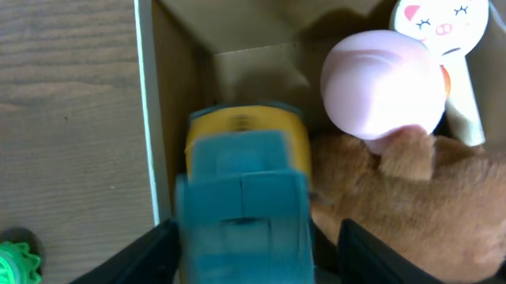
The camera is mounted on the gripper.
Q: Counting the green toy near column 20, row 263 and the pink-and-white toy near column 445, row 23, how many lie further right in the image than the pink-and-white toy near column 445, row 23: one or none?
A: None
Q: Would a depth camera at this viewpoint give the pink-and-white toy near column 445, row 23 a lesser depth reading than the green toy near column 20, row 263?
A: Yes
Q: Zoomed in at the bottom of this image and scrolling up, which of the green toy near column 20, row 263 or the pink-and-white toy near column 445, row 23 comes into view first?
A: The green toy
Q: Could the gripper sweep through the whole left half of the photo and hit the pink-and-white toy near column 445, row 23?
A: No
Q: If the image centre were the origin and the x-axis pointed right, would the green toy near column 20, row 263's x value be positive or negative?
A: Negative
